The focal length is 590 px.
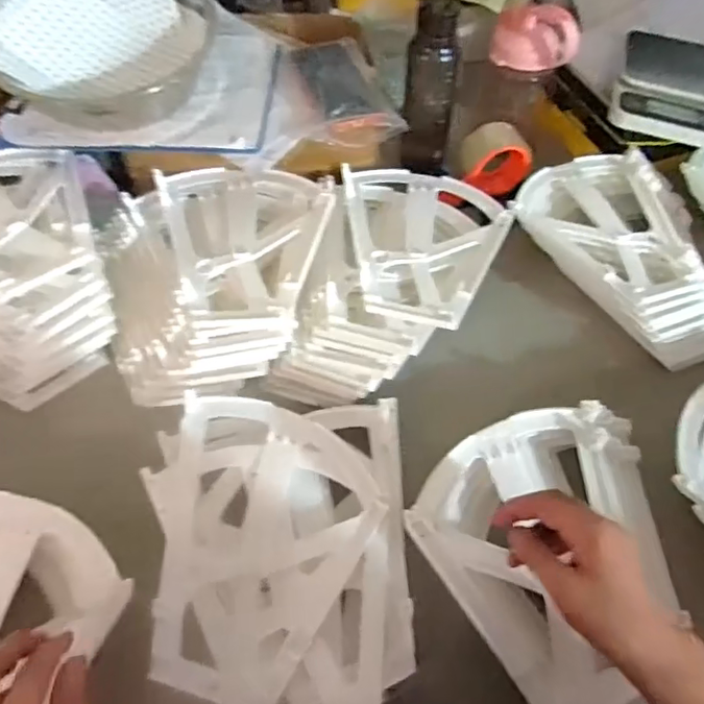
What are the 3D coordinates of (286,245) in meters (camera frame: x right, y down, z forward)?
(-0.072, -0.119, 0.667)

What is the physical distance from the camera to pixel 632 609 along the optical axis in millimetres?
375

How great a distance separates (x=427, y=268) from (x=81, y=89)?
1.435 ft

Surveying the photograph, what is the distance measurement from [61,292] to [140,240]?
103mm

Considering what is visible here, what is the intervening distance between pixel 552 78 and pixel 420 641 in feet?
2.369

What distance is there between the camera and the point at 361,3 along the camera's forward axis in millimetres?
938

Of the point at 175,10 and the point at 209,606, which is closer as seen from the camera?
the point at 209,606

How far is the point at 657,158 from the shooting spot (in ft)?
2.698

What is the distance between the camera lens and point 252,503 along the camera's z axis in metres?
0.540

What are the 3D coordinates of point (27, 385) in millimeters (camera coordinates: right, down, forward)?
(-338, 35, 642)

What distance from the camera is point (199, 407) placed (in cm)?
58.6

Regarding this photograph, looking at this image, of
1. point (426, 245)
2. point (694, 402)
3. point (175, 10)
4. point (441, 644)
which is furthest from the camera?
point (175, 10)

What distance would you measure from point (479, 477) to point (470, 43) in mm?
730

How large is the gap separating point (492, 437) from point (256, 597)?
0.848 ft

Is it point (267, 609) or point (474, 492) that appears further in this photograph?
point (474, 492)

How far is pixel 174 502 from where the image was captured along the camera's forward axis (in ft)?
1.779

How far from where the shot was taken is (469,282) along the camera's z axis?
24.58 inches

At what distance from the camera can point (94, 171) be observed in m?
0.753

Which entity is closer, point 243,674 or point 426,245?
point 243,674

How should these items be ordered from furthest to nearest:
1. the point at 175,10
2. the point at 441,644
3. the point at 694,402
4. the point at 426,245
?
1. the point at 175,10
2. the point at 426,245
3. the point at 694,402
4. the point at 441,644

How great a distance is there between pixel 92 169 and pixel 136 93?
0.379ft

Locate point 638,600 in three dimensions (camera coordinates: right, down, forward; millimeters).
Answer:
(192, 166, 380)

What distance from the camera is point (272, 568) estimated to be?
0.510 meters
